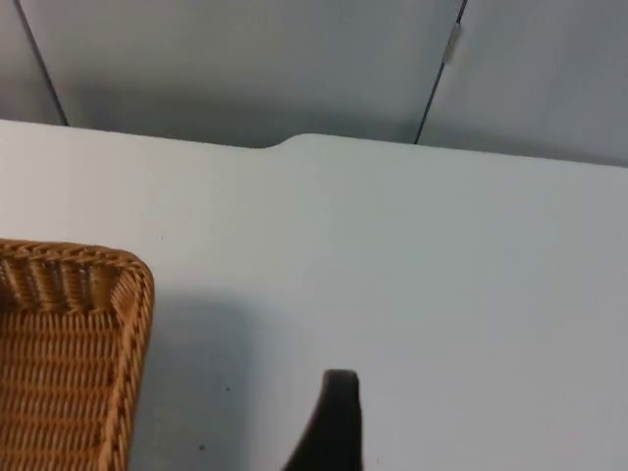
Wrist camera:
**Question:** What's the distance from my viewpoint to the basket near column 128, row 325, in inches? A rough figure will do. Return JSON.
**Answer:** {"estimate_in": 19}

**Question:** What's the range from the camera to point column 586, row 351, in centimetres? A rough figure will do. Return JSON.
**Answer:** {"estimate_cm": 54}

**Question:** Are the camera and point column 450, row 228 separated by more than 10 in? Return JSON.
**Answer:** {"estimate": true}

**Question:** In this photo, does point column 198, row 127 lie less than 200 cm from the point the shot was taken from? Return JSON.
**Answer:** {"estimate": true}

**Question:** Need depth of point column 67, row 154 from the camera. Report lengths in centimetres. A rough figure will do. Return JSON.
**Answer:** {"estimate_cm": 60}

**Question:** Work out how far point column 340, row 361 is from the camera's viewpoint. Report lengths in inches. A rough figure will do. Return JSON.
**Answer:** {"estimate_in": 20}

